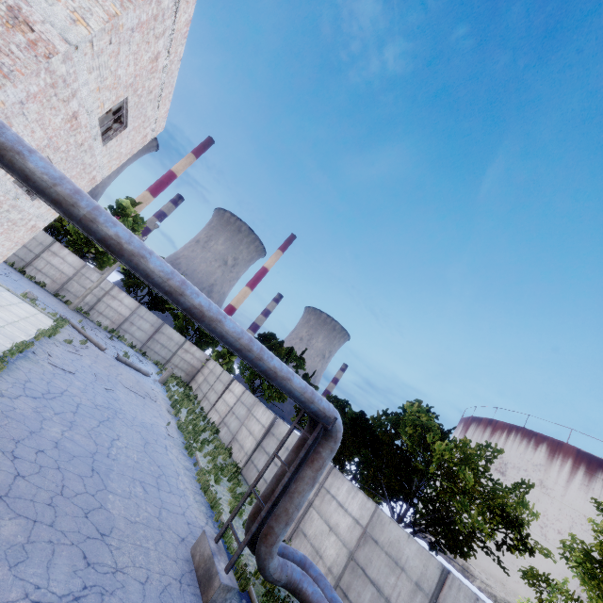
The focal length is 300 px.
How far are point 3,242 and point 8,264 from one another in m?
16.5

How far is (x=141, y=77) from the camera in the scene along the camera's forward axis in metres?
10.6

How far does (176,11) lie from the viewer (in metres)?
9.09

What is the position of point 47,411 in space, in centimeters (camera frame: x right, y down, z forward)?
(-807, 349, 959)

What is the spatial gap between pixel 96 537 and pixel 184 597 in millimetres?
2365

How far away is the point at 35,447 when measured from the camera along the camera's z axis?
25.4 feet

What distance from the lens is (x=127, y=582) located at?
6.07m

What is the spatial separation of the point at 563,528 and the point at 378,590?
66.4 metres

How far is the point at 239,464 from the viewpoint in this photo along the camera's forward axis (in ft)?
59.9

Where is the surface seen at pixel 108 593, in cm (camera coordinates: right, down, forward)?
(-358, 542, 561)

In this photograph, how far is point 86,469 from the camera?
833 cm

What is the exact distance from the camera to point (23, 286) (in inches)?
850

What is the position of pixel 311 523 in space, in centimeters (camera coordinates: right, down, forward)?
(42, 937, 1273)

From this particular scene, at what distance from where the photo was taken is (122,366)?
20.9 m

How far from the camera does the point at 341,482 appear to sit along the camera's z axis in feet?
42.9

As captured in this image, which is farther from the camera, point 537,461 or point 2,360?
point 537,461

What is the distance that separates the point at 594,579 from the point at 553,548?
6015 centimetres

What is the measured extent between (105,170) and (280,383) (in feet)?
48.5

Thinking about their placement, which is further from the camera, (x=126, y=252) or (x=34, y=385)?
(x=34, y=385)

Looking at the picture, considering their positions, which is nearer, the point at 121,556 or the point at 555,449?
the point at 121,556

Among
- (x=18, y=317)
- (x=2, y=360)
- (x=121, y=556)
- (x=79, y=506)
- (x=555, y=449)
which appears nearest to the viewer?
(x=121, y=556)

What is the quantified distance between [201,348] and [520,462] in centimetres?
6670

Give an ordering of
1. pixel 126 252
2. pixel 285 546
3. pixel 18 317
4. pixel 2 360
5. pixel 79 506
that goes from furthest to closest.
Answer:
pixel 18 317 → pixel 2 360 → pixel 285 546 → pixel 79 506 → pixel 126 252
